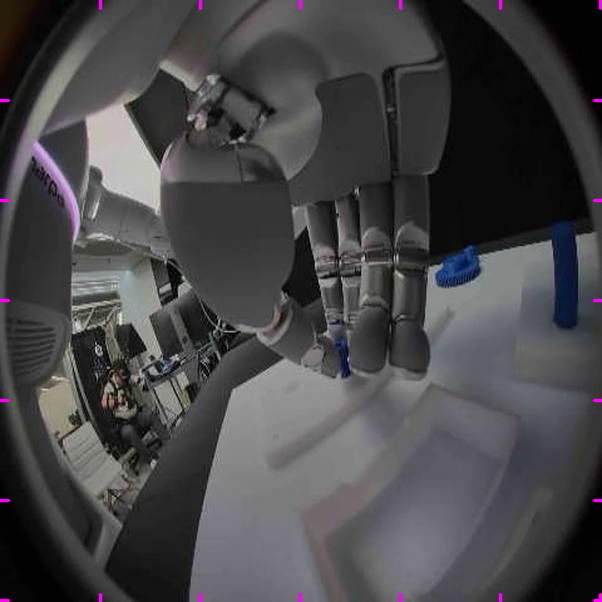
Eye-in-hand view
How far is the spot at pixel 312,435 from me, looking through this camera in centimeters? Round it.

9cm or so.

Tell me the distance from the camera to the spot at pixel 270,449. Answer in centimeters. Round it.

About 9cm from the camera.

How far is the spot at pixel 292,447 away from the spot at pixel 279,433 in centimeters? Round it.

Close to 2cm.

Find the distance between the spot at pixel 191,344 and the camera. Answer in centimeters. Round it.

I'd say 104cm.

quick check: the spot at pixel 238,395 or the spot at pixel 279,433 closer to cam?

Pretty sure it's the spot at pixel 279,433.

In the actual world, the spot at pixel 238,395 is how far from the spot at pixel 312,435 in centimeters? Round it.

About 14cm.

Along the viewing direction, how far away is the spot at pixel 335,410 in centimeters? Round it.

Its depth is about 10cm.

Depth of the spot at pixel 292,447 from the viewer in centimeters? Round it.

About 9cm from the camera.

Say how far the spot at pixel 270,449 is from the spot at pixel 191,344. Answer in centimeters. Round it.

They're about 126cm apart.

